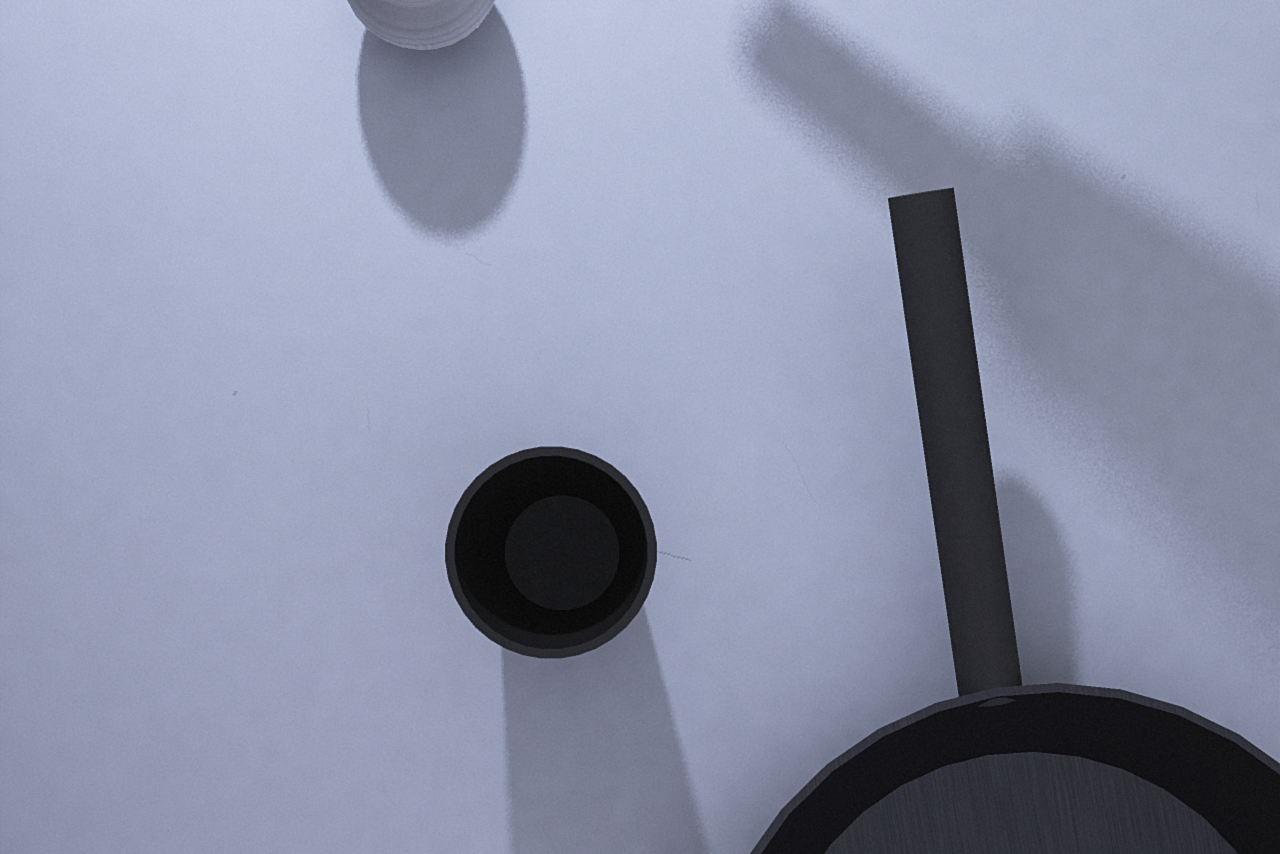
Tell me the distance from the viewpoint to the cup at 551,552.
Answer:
66.5 cm
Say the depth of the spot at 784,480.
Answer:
67.1 cm
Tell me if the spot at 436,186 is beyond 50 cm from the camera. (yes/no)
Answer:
Yes
